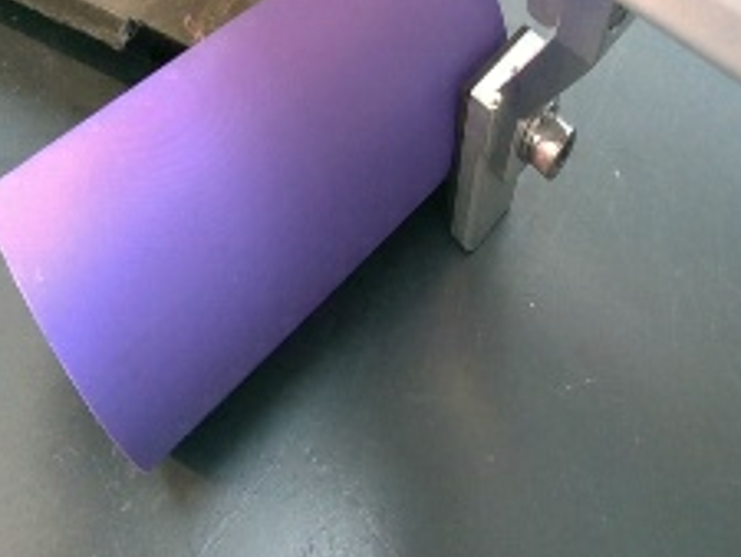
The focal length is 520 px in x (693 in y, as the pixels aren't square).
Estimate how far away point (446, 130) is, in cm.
11.8
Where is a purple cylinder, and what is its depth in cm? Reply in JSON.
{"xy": [163, 248], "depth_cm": 8.8}
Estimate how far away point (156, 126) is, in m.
0.092
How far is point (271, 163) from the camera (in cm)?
9.6
